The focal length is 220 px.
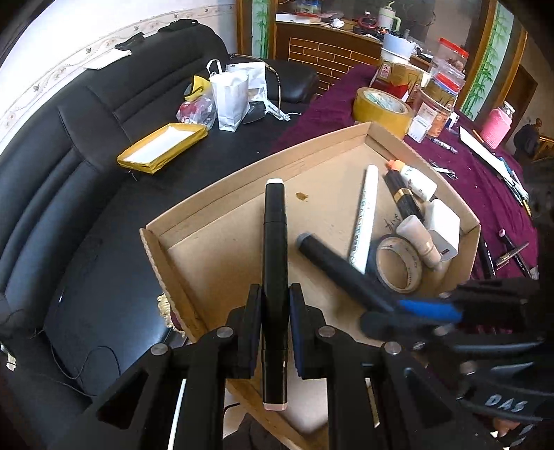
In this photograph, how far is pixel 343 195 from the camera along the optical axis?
8.59 inches

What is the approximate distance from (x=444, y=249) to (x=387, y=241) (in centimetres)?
7.7

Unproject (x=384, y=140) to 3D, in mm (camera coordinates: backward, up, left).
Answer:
(-254, 117, -148)

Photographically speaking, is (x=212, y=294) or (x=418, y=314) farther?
(x=212, y=294)

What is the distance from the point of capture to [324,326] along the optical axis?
0.081 m

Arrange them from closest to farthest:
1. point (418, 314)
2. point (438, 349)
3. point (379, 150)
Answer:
point (438, 349), point (418, 314), point (379, 150)

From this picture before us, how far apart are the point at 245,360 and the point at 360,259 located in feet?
0.415

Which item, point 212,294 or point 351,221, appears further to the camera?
point 351,221

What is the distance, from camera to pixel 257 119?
850mm

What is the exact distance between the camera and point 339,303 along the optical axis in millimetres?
157

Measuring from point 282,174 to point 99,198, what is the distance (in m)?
0.768

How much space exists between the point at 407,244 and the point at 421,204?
0.093 meters

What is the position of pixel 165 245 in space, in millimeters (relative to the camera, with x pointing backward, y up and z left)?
(-165, -17, 94)

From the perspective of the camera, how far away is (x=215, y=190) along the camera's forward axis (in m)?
0.168

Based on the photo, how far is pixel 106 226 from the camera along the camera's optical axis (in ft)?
1.890

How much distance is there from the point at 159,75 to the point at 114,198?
0.583 meters

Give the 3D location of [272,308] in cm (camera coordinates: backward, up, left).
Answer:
(-11.0, -4.5, 0.2)

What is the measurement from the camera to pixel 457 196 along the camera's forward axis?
199mm

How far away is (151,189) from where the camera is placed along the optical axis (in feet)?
2.132

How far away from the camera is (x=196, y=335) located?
10.6cm

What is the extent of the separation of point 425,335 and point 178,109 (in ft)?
3.587

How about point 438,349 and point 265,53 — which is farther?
point 265,53

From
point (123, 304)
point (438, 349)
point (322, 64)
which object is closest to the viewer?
point (438, 349)
